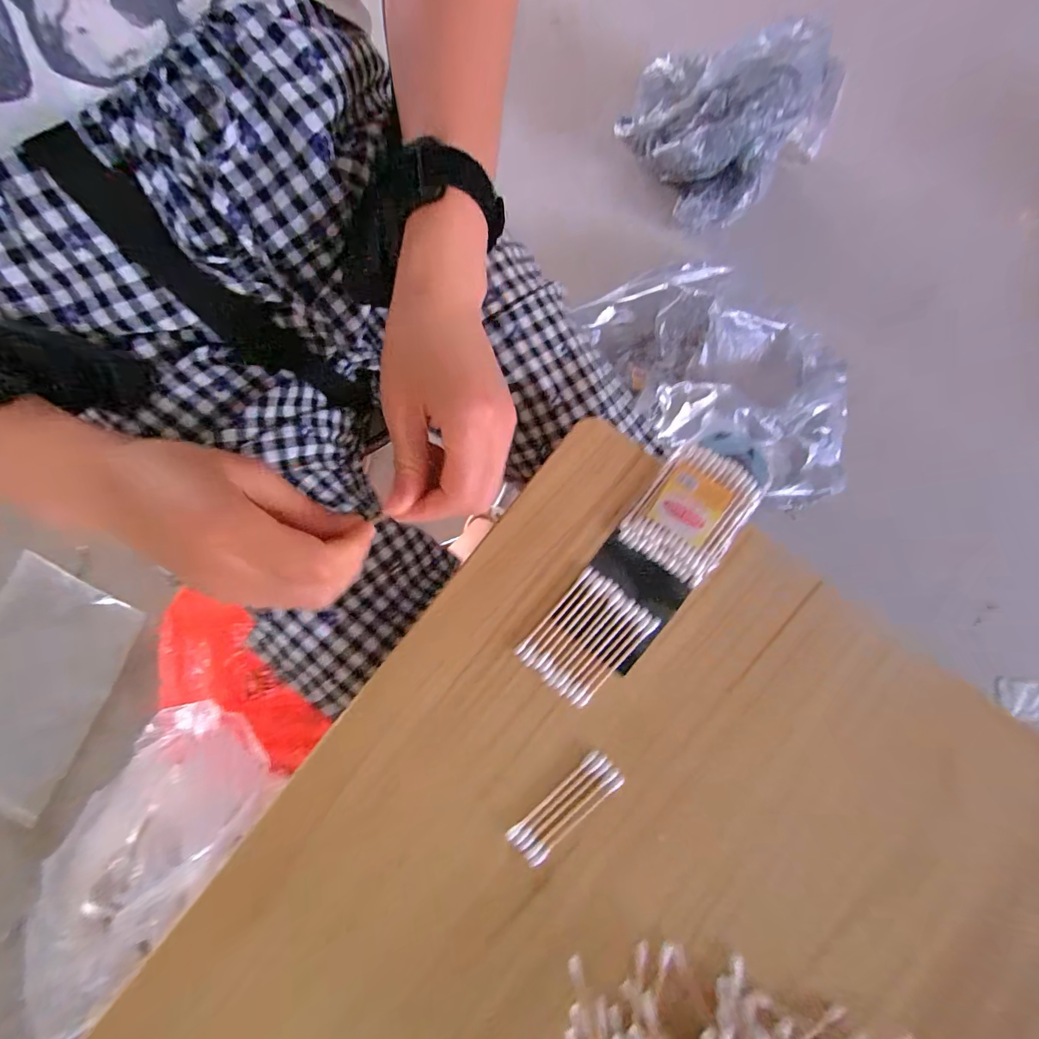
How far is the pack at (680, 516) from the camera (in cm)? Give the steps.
Edge pixels: (728, 458), (656, 564)
Actual size ≈ 8.3 cm
Size in pixels = √((728 − 656)² + (564 − 458)²) = 128 px
Focal length ≈ 440 px
Depth = focal length × actual size ÷ size in pixels = 440 × 8.3 ÷ 128 = 28.5 cm
